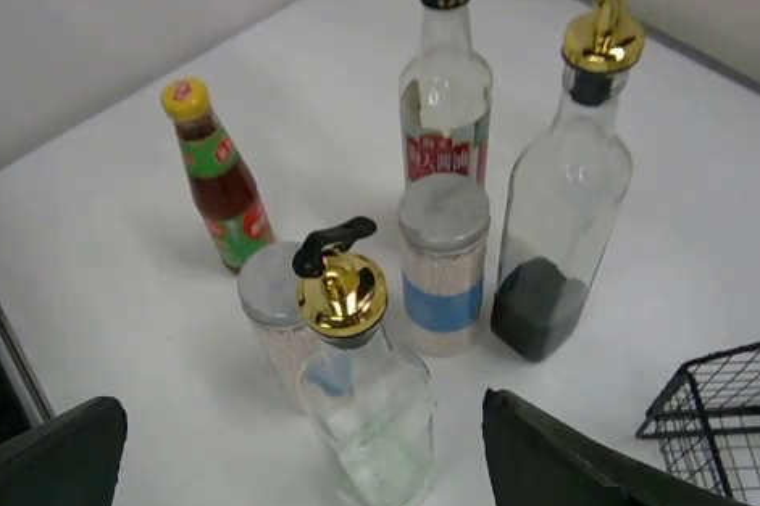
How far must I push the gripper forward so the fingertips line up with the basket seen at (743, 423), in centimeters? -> The basket seen at (743, 423) is 15.1 cm ahead.
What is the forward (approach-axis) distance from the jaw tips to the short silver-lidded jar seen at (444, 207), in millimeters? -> I'd say 232 mm.
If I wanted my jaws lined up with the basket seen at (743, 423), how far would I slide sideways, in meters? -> About 0.303 m right, I think.
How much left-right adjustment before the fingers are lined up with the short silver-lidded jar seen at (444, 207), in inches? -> From here, 3.2 in right.
